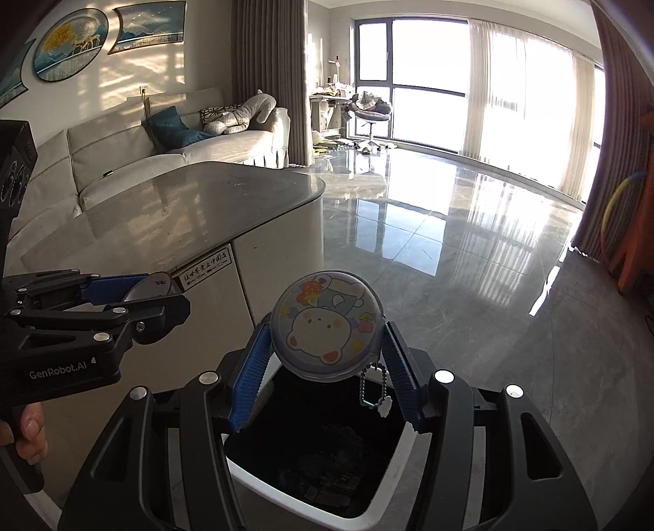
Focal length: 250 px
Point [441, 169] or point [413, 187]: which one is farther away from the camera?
point [441, 169]
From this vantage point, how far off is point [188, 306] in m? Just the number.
0.124
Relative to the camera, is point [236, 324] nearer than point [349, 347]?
No
